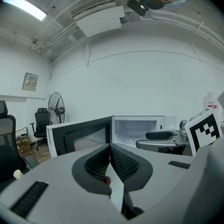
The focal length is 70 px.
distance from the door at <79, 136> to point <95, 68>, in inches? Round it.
Approx. 56 in
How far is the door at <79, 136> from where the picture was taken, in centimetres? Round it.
Approx. 20 cm
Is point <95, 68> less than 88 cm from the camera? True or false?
False
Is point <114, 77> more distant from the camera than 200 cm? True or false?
False
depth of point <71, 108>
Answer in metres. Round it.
Approx. 1.38 m
